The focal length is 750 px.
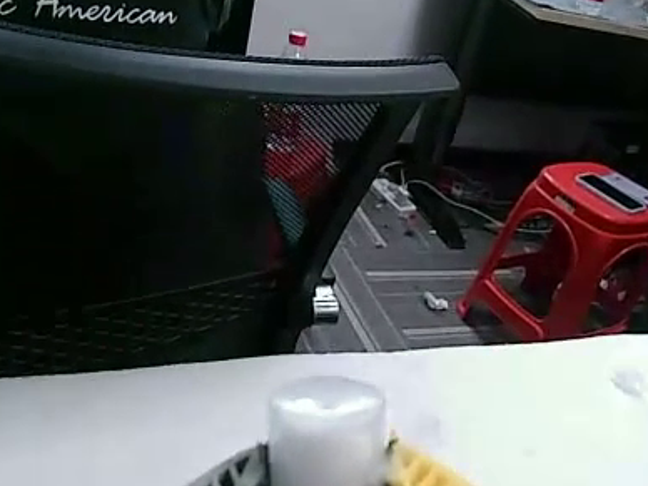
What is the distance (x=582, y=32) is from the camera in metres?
2.21

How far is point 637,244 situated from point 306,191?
4.029 ft

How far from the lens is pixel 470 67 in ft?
7.15

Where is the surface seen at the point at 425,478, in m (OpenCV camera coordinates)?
(0.016, 0.037, 0.114)

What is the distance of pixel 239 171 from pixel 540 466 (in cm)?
29.9

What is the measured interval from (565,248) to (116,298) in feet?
4.43

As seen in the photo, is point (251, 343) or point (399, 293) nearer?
point (251, 343)

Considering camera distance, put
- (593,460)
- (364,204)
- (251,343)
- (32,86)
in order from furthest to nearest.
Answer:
(364,204), (251,343), (593,460), (32,86)

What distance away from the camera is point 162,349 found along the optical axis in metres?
0.70

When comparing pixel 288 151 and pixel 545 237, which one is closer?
pixel 288 151

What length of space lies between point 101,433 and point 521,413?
283 millimetres

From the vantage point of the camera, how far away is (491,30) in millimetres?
2143

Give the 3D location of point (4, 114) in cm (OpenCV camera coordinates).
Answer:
(-18.3, -7.3, 44.8)

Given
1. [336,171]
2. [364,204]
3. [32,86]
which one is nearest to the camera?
[32,86]

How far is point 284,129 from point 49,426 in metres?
0.25

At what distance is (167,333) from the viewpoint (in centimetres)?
69.4

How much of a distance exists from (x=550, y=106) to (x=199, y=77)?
2167 mm

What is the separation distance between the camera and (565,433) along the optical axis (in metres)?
0.51

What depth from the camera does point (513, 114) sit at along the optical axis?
2397 mm

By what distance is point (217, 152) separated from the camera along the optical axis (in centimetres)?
53.8

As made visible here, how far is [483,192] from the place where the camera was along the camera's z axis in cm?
238.0

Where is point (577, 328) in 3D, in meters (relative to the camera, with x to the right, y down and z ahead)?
(0.586, 0.196, 1.714)

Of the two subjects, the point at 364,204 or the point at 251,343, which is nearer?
the point at 251,343
